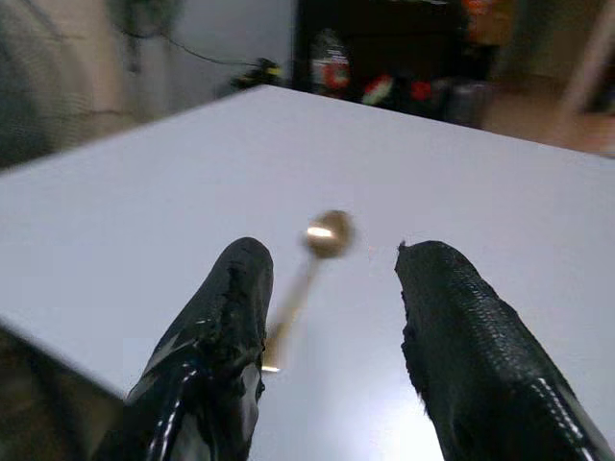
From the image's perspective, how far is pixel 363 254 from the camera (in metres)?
0.33

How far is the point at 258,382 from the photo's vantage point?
7.4 centimetres

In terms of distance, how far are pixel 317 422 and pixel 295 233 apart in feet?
0.56

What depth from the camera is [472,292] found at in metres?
0.07

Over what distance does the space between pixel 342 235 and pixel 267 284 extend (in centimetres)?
24.2

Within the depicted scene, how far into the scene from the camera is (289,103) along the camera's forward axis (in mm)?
821

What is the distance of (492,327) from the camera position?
2.48 inches

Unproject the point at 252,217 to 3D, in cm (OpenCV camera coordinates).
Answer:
(-5.2, -1.0, 36.7)

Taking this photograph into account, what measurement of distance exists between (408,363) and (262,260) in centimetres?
4.2

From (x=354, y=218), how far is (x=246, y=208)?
10.5cm

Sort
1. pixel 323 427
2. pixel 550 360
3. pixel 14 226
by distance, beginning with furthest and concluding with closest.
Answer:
pixel 14 226 → pixel 323 427 → pixel 550 360

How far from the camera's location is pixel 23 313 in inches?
10.08

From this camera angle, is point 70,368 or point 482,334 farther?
point 70,368

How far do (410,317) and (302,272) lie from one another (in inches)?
8.81

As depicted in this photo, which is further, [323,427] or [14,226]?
[14,226]

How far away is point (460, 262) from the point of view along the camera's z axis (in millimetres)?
77

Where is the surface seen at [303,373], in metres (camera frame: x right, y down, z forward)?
(-0.002, 0.086, 0.231)

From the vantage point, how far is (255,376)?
0.07m

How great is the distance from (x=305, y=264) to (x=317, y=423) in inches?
5.08

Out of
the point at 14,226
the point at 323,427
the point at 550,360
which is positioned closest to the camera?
the point at 550,360

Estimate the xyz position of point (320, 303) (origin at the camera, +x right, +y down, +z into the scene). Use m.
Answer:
(0.010, 0.054, 0.278)

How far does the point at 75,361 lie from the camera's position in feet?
0.75
